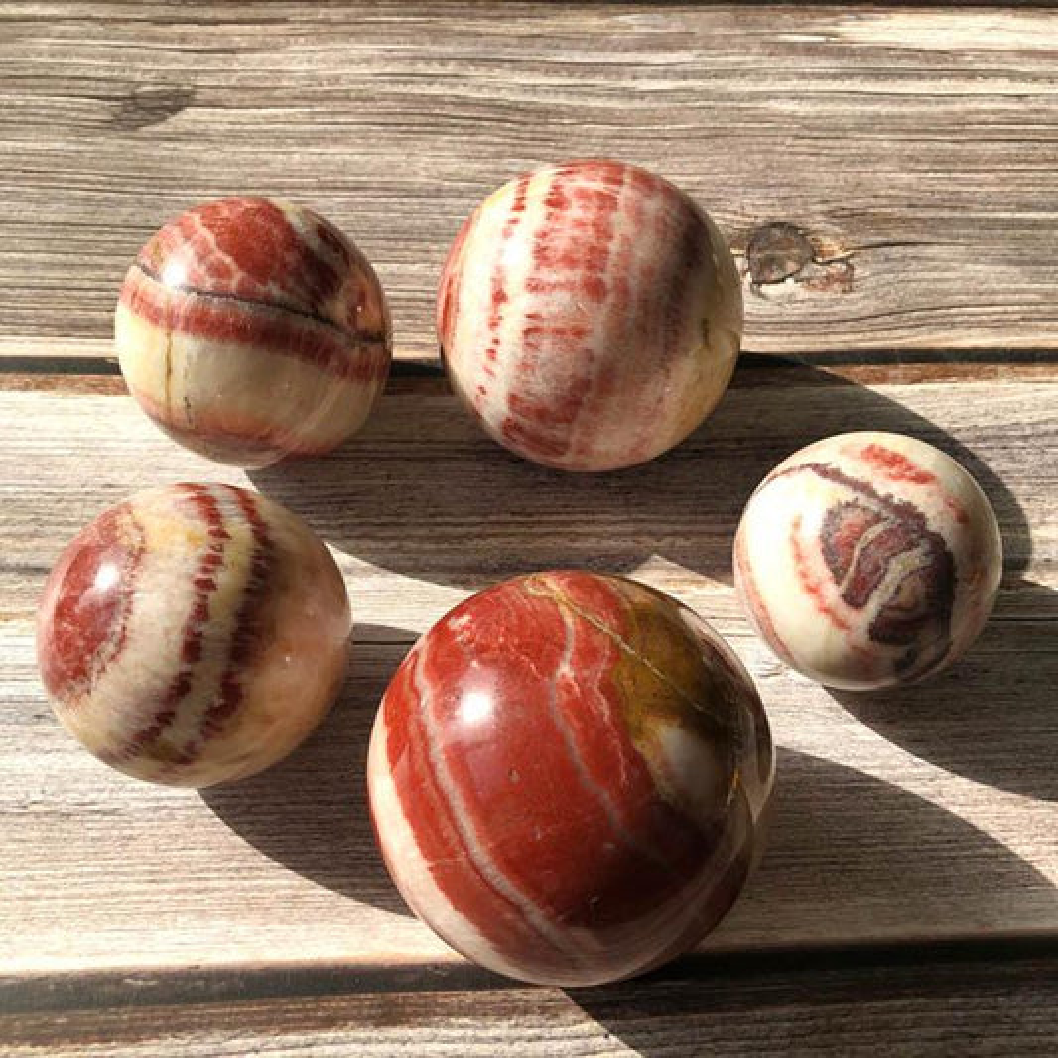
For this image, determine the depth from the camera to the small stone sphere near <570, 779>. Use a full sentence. In this image, the depth of the small stone sphere near <570, 779> is roughly 0.317 m.
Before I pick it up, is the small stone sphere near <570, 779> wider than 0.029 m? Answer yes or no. Yes
